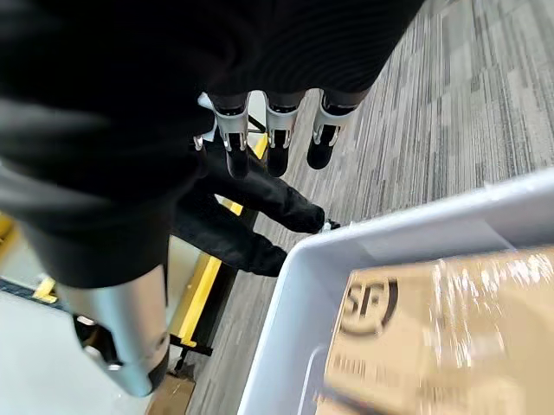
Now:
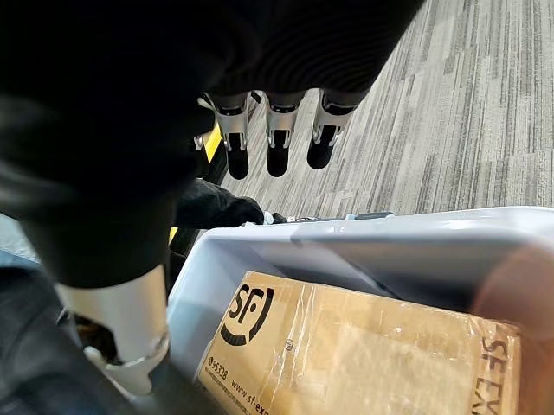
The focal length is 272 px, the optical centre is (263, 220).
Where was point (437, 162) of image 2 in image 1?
[487, 168]
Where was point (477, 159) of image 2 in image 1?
[529, 160]
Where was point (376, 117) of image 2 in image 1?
[409, 139]
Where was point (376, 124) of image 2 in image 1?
[411, 145]
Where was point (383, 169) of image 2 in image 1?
[429, 184]
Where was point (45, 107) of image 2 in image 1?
on the gripper
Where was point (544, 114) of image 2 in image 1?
out of view
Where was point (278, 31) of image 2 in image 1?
on the gripper
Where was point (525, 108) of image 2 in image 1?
out of view
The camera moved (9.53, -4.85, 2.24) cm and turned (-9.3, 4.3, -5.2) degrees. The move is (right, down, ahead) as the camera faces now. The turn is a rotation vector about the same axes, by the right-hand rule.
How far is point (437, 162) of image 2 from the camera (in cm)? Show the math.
Same point in image 1: (487, 168)
Lens distortion: small
With the camera's turn undone = (487, 168) rotated by (9.3, -4.3, 5.2) degrees = (468, 145)
Disparity in x = 468 − 437 = 31 px
Pixels from centre = 468 − 263 = 205 px
Depth = (focal length × move right − pixels from centre × move ahead) ÷ disparity = (272 × 9.53 − 205 × 2.24) ÷ 31 = (2592.16 − 459.2) ÷ 31 = 2132.96 ÷ 31 = 68.8 cm
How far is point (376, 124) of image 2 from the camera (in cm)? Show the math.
Same point in image 1: (411, 145)
Lens distortion: small
With the camera's turn undone = (411, 145) rotated by (9.3, -4.3, 5.2) degrees = (401, 112)
Disparity in x = 401 − 376 = 25 px
Pixels from centre = 401 − 263 = 138 px
Depth = (focal length × move right − pixels from centre × move ahead) ÷ disparity = (272 × 9.53 − 138 × 2.24) ÷ 25 = (2592.16 − 309.12) ÷ 25 = 2283.04 ÷ 25 = 91.3 cm
